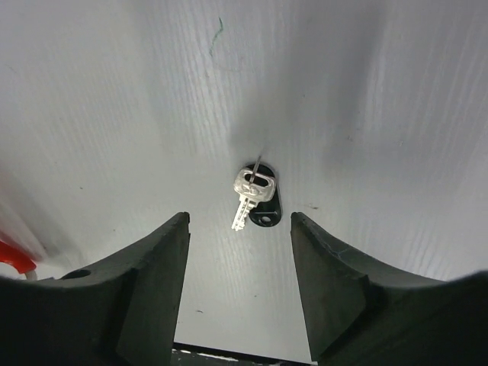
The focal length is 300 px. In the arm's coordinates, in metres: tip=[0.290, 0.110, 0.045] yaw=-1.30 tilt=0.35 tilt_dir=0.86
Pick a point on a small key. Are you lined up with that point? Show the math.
Small key: pixel (253, 194)
Spot straight below the gripper: (252, 178)
Error right in the picture ≈ 0.001 m
Error up in the picture ≈ -0.012 m
Picture right, in the arm's axes = (cos(yaw), sin(yaw)) = (cos(-1.30), sin(-1.30)) = (0.267, -0.964)
Picture up, in the arm's axes = (-sin(yaw), cos(yaw)) = (0.964, 0.267)
Move = error right × picture right + error up × picture up = 0.001 × (0.267, -0.964) + (-0.012) × (0.964, 0.267) = (-0.011, -0.004) m
Target = tip + move = (0.290, 0.110) + (-0.011, -0.004) = (0.279, 0.106) m
Length of the move = √((-0.011)² + (-0.004)²) = 0.012 m
Lined up (within 0.02 m)? 0.012 < 0.02, so yes
